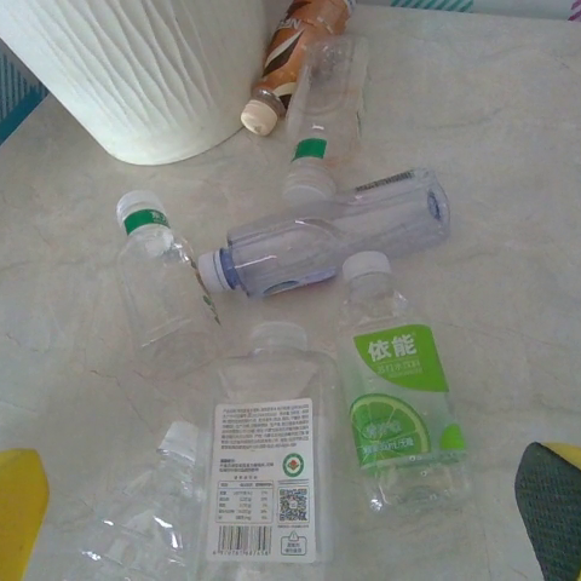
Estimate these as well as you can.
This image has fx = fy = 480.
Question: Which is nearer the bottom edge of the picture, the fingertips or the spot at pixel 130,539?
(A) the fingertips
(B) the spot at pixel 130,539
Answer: (B)

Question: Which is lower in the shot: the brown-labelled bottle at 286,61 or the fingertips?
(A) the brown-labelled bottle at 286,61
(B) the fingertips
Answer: (B)

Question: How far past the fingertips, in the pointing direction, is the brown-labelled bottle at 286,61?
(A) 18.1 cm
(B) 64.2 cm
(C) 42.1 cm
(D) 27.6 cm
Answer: (C)

